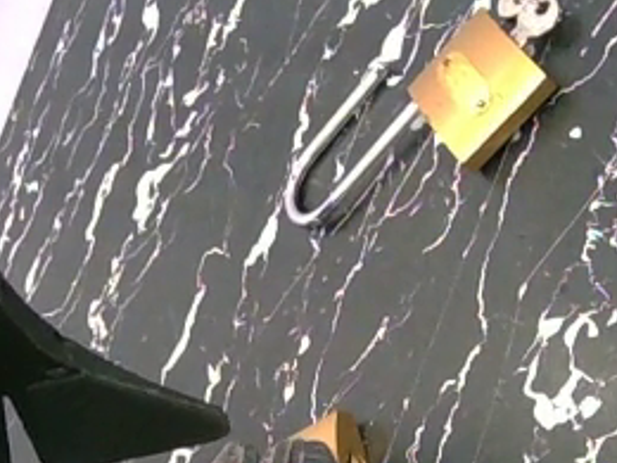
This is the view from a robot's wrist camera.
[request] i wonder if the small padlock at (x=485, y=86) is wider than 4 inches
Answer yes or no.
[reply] No
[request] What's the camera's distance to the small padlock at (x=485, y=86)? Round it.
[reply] The small padlock at (x=485, y=86) sits about 36 centimeters away.
